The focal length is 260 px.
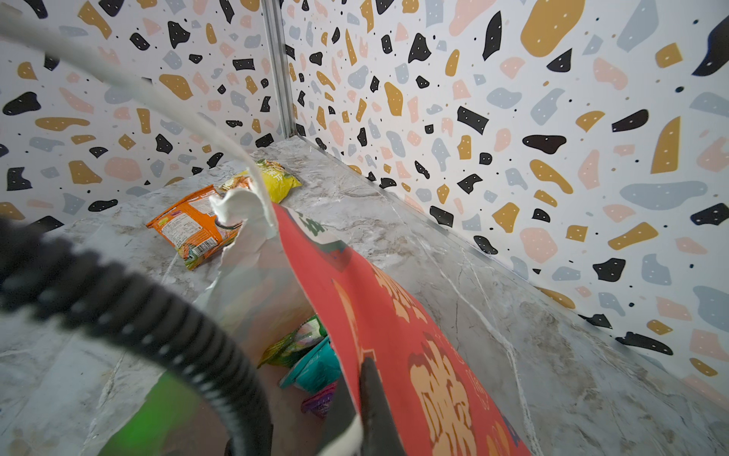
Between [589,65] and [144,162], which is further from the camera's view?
[144,162]

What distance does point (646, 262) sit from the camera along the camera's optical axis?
1.111ft

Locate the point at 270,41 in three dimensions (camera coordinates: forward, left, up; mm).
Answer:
(640, 222, 433)

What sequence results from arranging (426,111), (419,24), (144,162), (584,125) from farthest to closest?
(144,162) > (426,111) > (419,24) > (584,125)

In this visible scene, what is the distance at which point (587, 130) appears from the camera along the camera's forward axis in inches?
12.74

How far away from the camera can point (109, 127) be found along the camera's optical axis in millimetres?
515

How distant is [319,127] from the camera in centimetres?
70.6

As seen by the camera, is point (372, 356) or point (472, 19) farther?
point (472, 19)

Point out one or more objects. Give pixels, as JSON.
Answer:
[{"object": "red paper bag", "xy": [393, 316]}]

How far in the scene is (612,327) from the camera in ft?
1.32

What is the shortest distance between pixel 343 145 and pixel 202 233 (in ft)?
1.27

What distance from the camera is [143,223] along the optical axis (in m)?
0.50

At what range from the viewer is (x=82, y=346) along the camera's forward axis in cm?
34.2

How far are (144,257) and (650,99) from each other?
2.401ft

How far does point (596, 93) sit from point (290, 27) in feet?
2.03

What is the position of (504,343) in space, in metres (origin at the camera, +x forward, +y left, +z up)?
(0.371, -0.212, -0.159)

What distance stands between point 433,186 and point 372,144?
6.82 inches

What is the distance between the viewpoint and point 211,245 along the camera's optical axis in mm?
438
